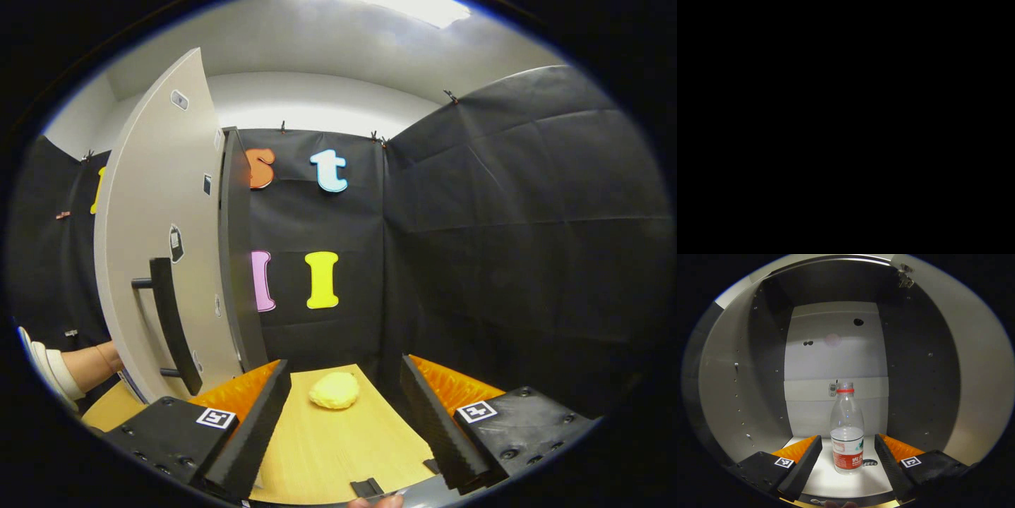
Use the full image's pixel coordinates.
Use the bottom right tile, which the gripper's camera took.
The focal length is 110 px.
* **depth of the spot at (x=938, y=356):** 12.8 centimetres.
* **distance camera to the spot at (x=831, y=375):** 35.4 centimetres.
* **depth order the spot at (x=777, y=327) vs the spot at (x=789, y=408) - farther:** The spot at (x=789, y=408).
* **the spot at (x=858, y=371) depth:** 35.8 centimetres.
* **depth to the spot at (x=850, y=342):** 35.7 centimetres.
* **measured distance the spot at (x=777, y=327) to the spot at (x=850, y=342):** 25.7 centimetres.
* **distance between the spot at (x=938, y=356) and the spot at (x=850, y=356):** 26.6 centimetres.
